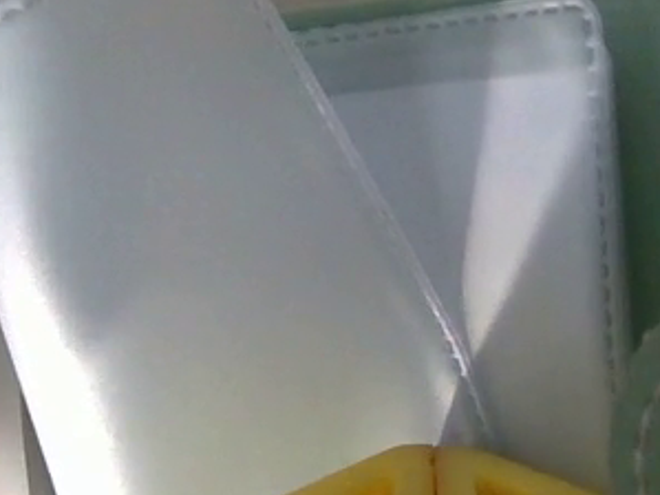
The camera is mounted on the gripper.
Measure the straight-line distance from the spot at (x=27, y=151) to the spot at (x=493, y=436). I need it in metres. 0.059
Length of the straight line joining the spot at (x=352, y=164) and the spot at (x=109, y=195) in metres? 0.028
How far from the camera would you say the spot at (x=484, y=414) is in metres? 0.089
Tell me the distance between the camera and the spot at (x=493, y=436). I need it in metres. 0.089
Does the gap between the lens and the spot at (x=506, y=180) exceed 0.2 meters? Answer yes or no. no
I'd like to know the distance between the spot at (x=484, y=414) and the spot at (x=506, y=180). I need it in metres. 0.024
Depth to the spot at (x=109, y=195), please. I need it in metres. 0.098
